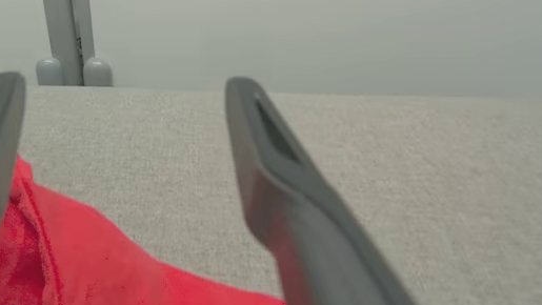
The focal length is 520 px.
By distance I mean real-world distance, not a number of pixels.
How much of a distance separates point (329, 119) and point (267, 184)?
293 mm

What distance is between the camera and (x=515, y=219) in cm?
30.6

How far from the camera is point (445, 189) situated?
31.9 centimetres

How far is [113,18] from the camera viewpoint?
63.5 centimetres

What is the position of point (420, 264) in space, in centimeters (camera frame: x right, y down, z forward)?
(6.5, 4.9, 27.1)

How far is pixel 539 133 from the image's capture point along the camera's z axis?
0.385m

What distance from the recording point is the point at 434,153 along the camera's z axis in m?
0.349

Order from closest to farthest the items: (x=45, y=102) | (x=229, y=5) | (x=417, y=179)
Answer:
(x=417, y=179) → (x=45, y=102) → (x=229, y=5)

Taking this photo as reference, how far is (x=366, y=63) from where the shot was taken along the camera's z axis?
2.253ft

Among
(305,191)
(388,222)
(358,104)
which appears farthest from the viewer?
(358,104)

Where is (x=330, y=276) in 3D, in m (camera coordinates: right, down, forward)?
(0.007, 0.016, 0.075)

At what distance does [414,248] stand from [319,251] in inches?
8.29

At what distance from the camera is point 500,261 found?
0.279 metres

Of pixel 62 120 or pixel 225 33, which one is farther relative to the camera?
pixel 225 33

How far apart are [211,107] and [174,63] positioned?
319 mm

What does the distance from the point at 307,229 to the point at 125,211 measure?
0.677 feet

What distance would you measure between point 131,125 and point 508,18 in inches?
19.56

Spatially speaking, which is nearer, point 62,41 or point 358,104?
point 358,104

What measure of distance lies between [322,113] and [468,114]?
0.326 feet

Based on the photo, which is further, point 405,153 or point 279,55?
point 279,55

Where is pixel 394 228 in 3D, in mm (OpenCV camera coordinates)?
(58, 36, 288)

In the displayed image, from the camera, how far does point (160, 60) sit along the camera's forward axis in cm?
67.5

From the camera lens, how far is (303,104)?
394 mm
